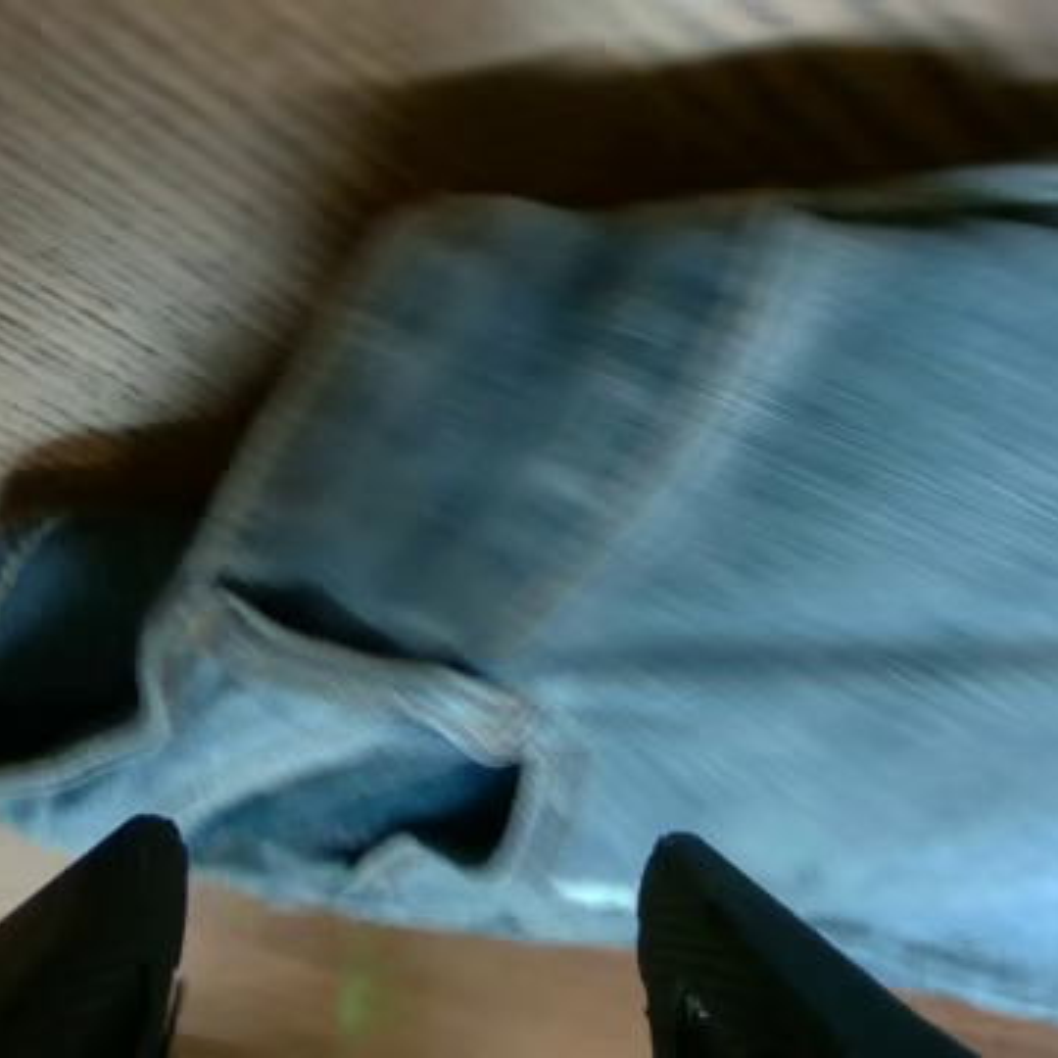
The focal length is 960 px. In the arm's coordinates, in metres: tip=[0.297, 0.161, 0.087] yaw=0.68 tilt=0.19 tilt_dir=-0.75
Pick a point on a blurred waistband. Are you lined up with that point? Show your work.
Blurred waistband: at (357, 706)
Going straight down, the gripper lands at: (406, 578)
Offset right in the picture ≈ -0.008 m
Offset up in the picture ≈ -0.022 m
Picture right, in the arm's axes = (cos(yaw), sin(yaw)) = (cos(0.68), sin(0.68)) = (0.778, 0.629)
Picture up, in the arm's axes = (-sin(yaw), cos(yaw)) = (-0.629, 0.778)
Move = offset right × picture right + offset up × picture up = -0.008 × (0.778, 0.629) + (-0.022) × (-0.629, 0.778) = (0.008, -0.022) m
New position = tip + move = (0.297, 0.161) + (0.008, -0.022) = (0.305, 0.139) m
Distance to move = √(0.008² + (-0.022)²) = 0.023 m
Lined up (within 0.02 m)? 0.023 ≥ 0.02, so no
